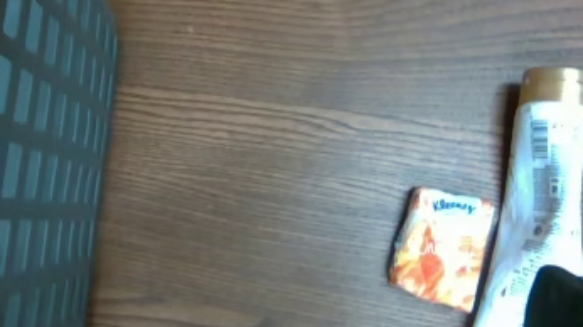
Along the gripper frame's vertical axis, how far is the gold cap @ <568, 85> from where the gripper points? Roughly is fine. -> It's 3 inches down in the gripper's frame.
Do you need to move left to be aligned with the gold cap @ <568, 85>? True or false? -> false
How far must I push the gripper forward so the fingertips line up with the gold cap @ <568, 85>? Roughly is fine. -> Estimated 10 inches.
